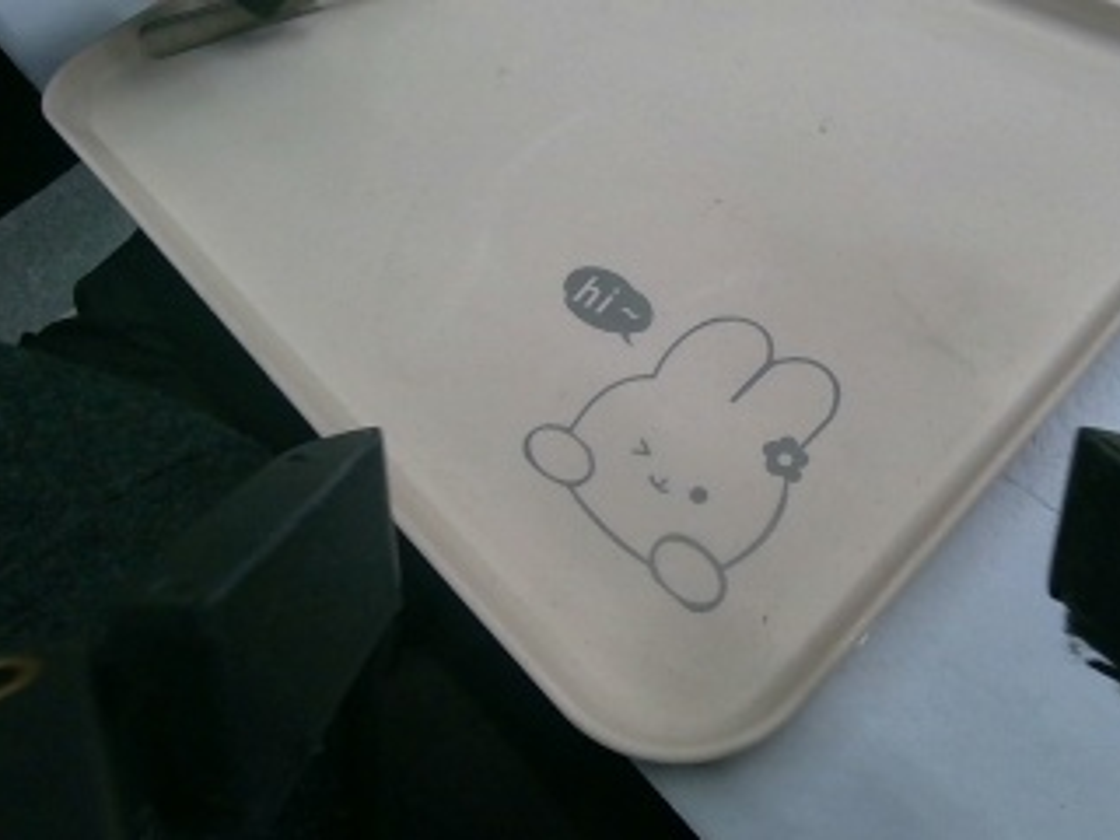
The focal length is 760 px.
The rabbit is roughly 2.6 in across.
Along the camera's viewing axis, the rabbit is 7.7 in out.
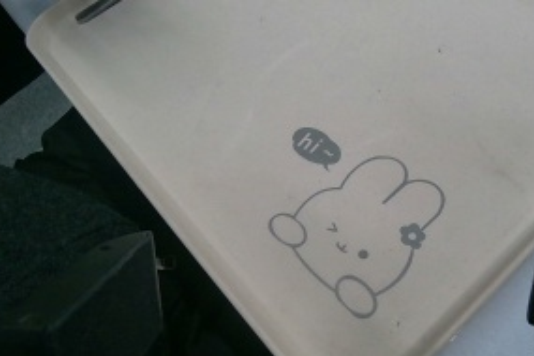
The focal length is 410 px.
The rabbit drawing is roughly 2.6 in across.
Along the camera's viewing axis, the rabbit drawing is 7.6 in out.
